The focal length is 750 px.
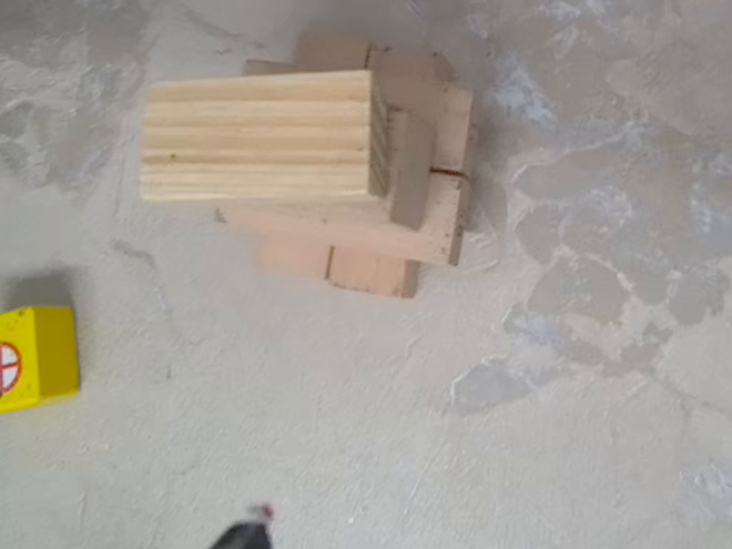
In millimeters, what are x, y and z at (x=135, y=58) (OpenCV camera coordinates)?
(-82, -76, 290)

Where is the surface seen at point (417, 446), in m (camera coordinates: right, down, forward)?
(0.018, 0.049, 0.249)

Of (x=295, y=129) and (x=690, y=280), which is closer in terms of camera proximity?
(x=295, y=129)

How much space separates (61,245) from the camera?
29.4 centimetres

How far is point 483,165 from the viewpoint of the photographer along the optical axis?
0.246 meters

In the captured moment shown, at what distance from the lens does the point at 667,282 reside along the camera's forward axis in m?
0.225

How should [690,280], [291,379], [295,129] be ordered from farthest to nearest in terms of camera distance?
[291,379], [690,280], [295,129]

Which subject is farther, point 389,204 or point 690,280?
point 690,280

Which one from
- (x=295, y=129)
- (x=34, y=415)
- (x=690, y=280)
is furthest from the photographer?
(x=34, y=415)

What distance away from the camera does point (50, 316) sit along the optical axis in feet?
0.917

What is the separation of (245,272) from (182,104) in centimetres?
8.5

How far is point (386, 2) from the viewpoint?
0.260 metres

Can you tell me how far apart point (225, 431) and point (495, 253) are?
10.4 centimetres

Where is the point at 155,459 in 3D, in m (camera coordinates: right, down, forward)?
(-0.066, 0.054, 0.278)

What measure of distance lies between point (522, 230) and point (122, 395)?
5.73 inches

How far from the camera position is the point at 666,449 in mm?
224

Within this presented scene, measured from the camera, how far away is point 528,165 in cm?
24.1

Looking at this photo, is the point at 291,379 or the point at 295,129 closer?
the point at 295,129

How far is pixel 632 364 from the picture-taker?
22.8 cm

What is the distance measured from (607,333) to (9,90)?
23.5 centimetres

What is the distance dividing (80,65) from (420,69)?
0.445 ft

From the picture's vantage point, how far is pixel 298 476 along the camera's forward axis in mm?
261

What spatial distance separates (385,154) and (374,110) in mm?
13
